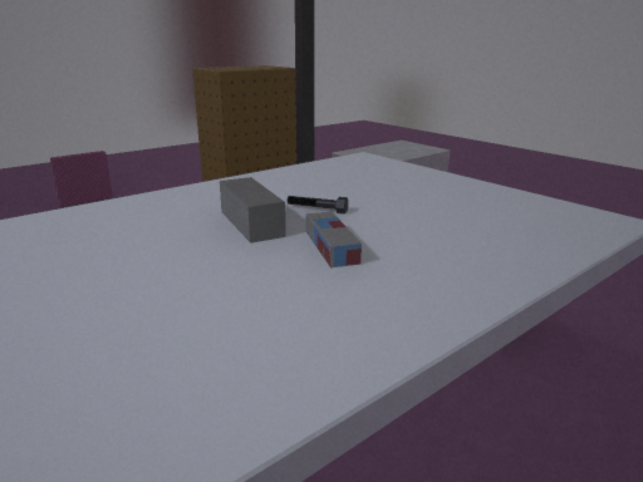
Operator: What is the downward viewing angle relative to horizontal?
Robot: ~23°
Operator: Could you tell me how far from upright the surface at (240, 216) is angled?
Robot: ~0°
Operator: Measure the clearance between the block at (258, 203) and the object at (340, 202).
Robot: ~40 mm
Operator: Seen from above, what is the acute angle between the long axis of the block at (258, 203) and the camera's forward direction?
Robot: ~26°
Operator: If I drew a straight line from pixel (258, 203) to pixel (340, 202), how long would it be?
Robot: ~128 mm
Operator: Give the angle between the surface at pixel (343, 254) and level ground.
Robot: ~90°
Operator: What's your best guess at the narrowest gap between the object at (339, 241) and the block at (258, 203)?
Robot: ~25 mm
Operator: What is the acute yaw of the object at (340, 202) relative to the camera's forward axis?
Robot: ~73°
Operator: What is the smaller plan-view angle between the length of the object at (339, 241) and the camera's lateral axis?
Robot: ~74°
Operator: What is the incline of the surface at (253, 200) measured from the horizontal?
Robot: ~1°
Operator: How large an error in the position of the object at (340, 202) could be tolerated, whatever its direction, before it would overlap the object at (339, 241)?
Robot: ~52 mm
